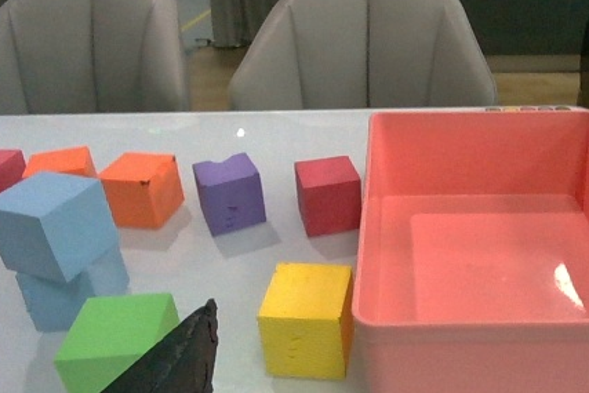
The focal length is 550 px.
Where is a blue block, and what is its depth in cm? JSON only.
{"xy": [50, 224], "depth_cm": 40.3}
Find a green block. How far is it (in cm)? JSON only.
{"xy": [115, 328], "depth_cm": 37.8}
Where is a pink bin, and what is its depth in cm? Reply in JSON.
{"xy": [528, 259], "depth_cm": 54.3}
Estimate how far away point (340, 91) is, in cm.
109.3
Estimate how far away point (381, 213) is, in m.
0.619
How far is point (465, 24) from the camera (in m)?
1.032
